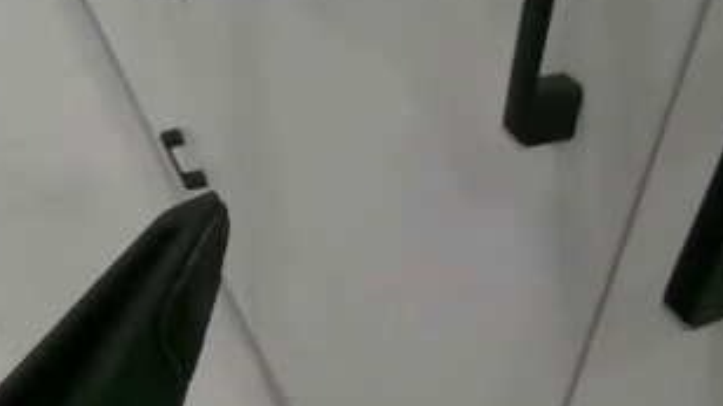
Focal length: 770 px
What's the camera depth reading for the point at (172, 325)? -> It's about 0.102 metres away.
What's the camera depth reading for the point at (470, 207)? -> It's about 0.305 metres away.
What's the camera depth reading for the point at (348, 113)? -> It's about 0.412 metres away.
What's the camera depth reading for the point at (350, 50)? -> It's about 0.389 metres away.
